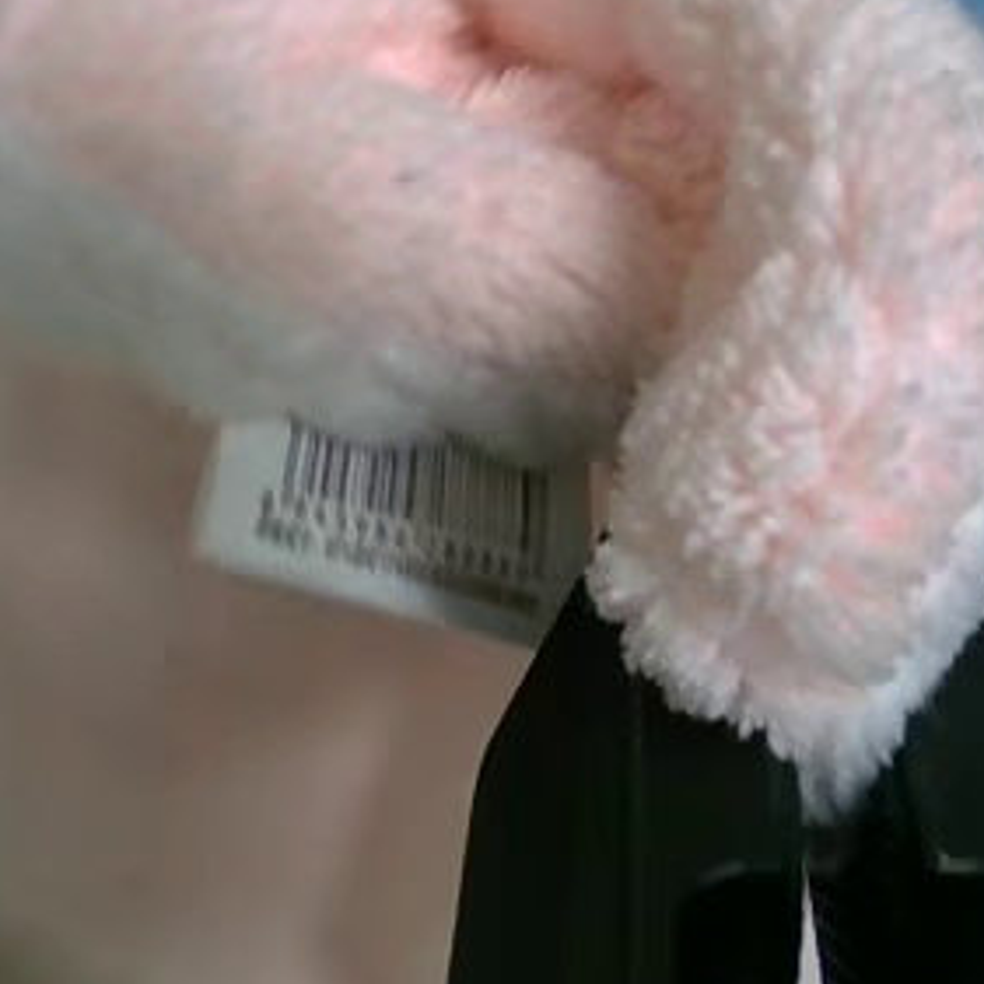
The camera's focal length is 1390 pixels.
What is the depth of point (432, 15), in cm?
8.5
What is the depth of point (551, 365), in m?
0.078
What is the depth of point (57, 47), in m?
0.076
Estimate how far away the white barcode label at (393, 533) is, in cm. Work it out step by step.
Physical span ≈ 1.0 cm
Edge pixels: (375, 608), (415, 444)
Span in the image = √((415 - 375)² + (608 - 444)²) = 169 px
Depth = focal length · physical span / span in the image = 1390 · 1.0 / 169 = 8.2 cm
